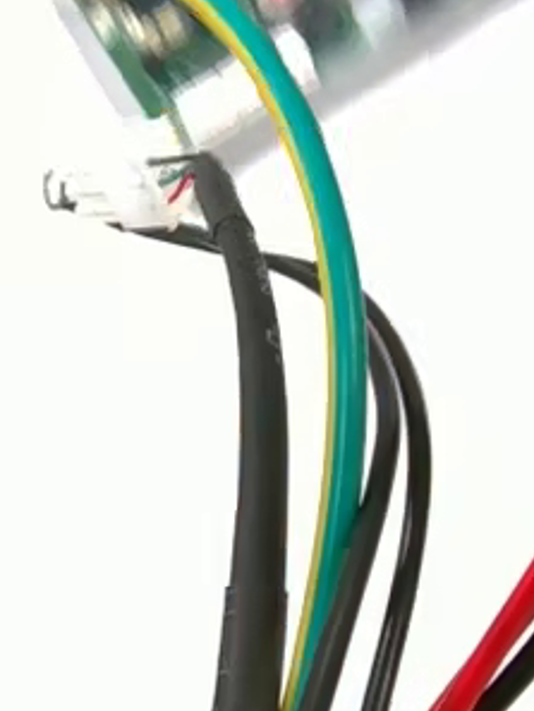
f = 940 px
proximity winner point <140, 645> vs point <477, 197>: point <140, 645>
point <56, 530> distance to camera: 46cm
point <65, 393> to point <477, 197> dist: 24cm
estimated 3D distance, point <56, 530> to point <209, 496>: 8cm
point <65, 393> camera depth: 52cm
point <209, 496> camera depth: 45cm
